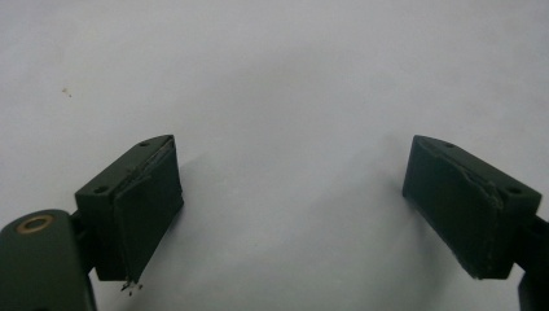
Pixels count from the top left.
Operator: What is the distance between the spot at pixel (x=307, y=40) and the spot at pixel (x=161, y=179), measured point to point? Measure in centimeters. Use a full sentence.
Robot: From the spot at pixel (x=307, y=40) to the spot at pixel (x=161, y=179) it is 9.5 centimetres.
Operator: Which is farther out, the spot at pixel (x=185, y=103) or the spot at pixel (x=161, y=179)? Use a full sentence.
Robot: Looking at the spot at pixel (x=185, y=103) and the spot at pixel (x=161, y=179), the one further back is the spot at pixel (x=185, y=103).
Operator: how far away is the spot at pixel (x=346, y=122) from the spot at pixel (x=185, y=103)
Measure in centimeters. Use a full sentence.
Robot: The 3D distance between the spot at pixel (x=185, y=103) and the spot at pixel (x=346, y=122) comes to 6.7 centimetres.
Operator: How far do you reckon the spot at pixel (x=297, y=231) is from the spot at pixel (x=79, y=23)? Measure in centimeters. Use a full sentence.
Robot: The straight-line distance between the spot at pixel (x=297, y=231) and the spot at pixel (x=79, y=23) is 14.0 centimetres.
